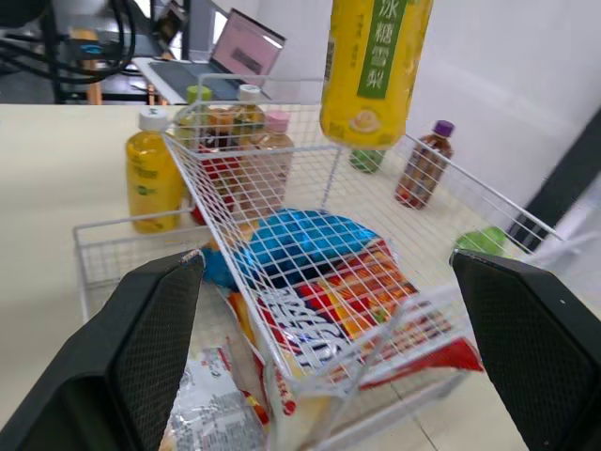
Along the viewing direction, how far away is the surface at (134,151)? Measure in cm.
39.3 centimeters from the camera.
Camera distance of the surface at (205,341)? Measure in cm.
It's 35.2 centimeters away.
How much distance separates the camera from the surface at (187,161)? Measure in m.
Roughly 0.308 meters.
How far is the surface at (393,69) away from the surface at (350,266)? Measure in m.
Best guess: 0.231 meters.
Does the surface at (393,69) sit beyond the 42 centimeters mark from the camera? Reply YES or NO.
NO
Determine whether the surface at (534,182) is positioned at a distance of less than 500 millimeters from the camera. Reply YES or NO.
NO
